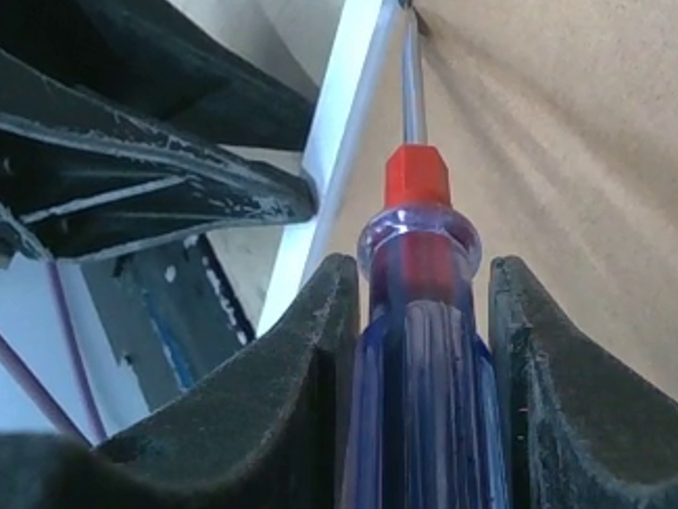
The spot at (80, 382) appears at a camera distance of 0.535 metres.
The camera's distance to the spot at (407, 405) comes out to 0.121 metres.
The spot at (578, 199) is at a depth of 0.183 metres.
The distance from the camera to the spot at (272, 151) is 0.292 metres.
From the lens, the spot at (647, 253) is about 0.169 metres away.
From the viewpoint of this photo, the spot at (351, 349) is 0.119 metres away.
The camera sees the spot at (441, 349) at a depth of 0.129 metres.
